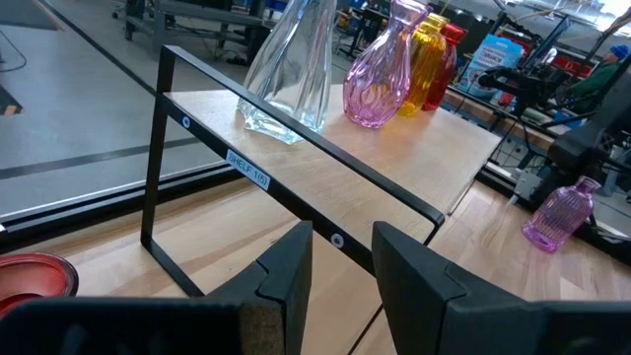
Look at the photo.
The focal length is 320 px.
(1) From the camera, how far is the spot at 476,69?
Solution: 5.7 feet
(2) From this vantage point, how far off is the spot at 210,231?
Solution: 1.1 feet
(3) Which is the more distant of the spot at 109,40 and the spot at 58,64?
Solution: The spot at 109,40
